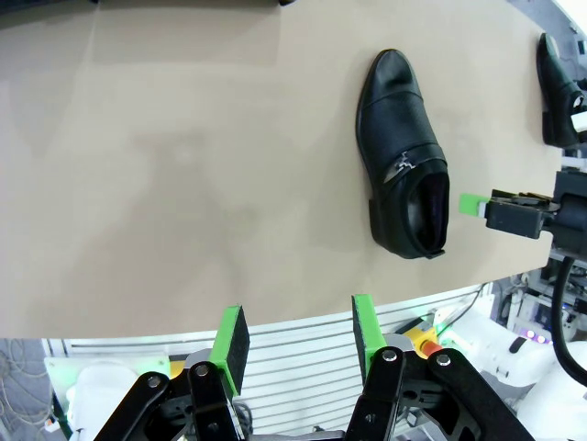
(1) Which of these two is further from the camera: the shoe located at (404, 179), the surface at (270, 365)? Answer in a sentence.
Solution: The surface at (270, 365) sits farther back.
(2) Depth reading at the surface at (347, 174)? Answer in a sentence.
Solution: The depth is 42.6 cm.
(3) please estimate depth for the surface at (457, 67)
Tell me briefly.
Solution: 46.2 cm or so.
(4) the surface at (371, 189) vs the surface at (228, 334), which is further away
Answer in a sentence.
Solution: The surface at (371, 189) sits farther back.
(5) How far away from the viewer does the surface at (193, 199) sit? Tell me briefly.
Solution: Around 36.4 cm.
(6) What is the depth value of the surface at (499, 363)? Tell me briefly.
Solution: Somewhere near 58.5 cm.
